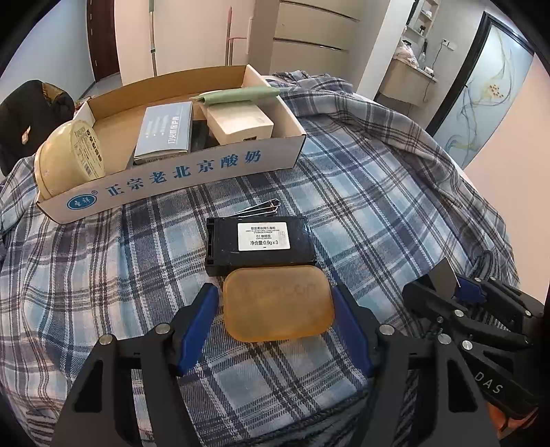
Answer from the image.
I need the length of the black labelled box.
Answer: 0.065 metres.
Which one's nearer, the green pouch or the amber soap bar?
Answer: The amber soap bar.
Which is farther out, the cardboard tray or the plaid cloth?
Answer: The plaid cloth.
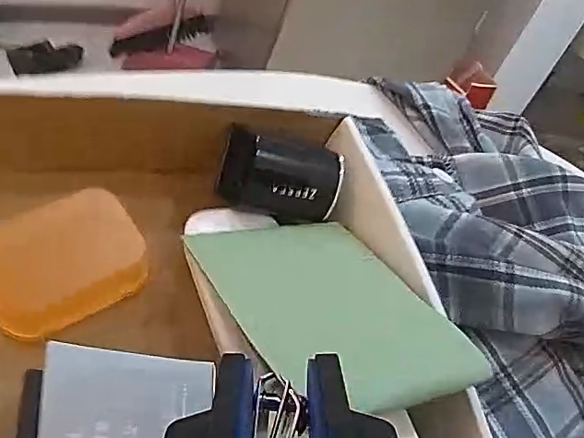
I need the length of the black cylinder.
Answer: 0.047 metres.
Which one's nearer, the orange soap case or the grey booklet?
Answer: The grey booklet.
